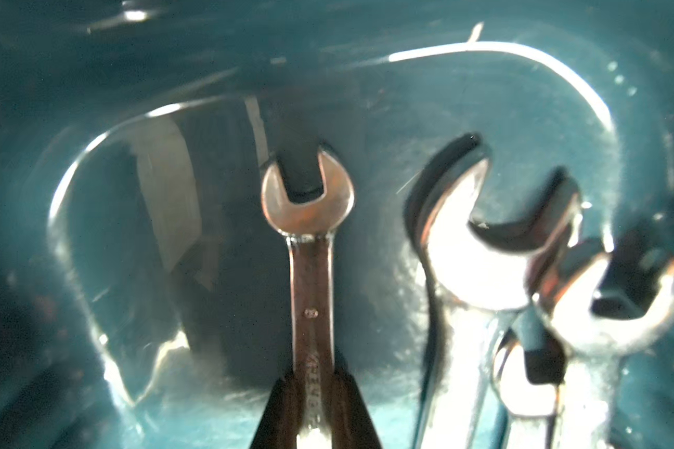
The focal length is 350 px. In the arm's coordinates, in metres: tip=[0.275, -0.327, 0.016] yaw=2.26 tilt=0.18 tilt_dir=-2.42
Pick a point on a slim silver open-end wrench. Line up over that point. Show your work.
Slim silver open-end wrench: pixel (311, 306)
Spot straight below the gripper: (315, 392)
Error right in the image ≈ -0.001 m
Error up in the image ≈ 0.028 m
Image right, in the arm's axes = (cos(yaw), sin(yaw)) = (cos(2.26), sin(2.26)) = (-0.636, 0.772)
Image up, in the arm's axes = (-sin(yaw), cos(yaw)) = (-0.772, -0.636)
Move = error right · image right + error up · image up = -0.001 · (-0.636, 0.772) + 0.028 · (-0.772, -0.636) = (-0.021, -0.019) m
Goal = tip + move = (0.275, -0.327) + (-0.021, -0.019) = (0.254, -0.346) m
Length of the move = √((-0.021)² + (-0.019)²) = 0.028 m
Already lined up (within 0.02 m)? 0.028 ≥ 0.02, so no
